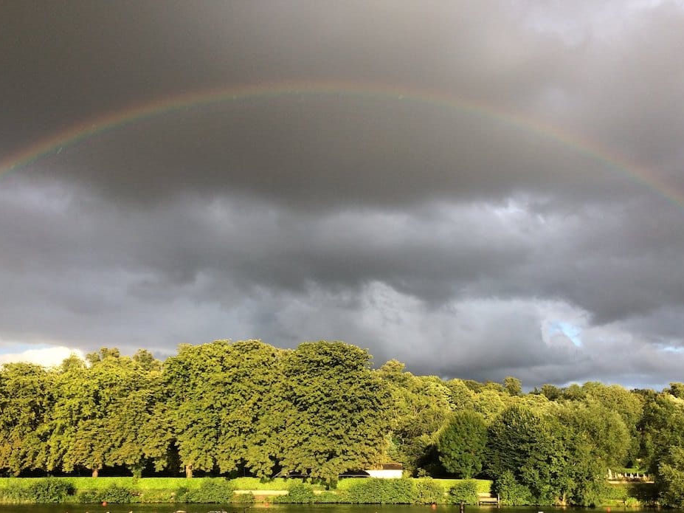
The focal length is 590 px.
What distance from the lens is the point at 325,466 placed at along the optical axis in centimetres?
7626

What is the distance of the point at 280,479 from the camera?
78.8 meters

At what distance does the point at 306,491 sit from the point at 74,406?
3213 centimetres

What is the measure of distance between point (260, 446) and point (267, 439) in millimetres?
1208

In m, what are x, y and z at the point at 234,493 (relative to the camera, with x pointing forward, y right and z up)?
(75.28, -13.88, -30.54)

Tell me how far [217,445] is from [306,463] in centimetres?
1203

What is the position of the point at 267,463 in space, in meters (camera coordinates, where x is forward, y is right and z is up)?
(76.34, -9.73, -26.98)

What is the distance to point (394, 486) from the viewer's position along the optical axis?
7828 centimetres

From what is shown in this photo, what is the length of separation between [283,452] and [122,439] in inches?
834

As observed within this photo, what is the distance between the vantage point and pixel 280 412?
260 ft

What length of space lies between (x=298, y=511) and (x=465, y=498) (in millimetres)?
23865

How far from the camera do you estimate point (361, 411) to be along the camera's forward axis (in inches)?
3121

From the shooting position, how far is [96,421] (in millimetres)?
75992

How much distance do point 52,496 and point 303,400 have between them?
32.4 meters

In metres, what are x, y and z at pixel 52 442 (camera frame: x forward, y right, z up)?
(73.42, -36.64, -23.61)

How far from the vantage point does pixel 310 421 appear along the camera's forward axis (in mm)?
78388

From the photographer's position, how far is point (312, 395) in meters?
78.6

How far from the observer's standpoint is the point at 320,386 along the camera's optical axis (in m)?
79.0
